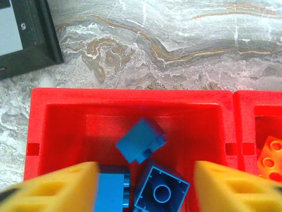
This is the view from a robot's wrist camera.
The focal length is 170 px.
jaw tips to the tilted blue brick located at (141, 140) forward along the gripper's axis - 5 centimetres
